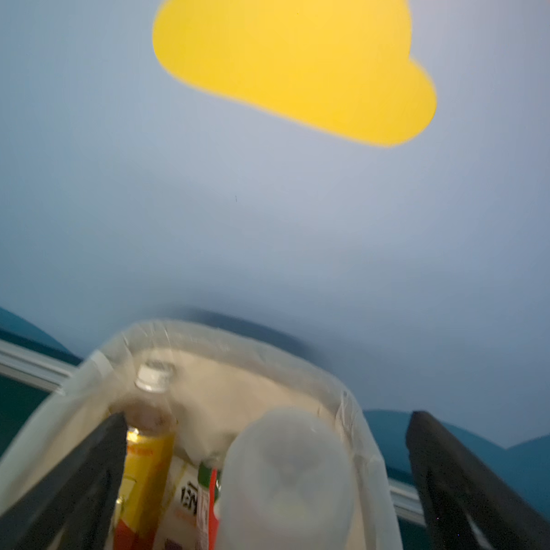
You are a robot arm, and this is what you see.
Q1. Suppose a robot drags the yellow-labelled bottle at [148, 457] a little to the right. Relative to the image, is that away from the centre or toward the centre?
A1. toward the centre

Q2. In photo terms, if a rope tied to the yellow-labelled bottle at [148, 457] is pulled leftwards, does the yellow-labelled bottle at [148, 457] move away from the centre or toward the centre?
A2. away from the centre

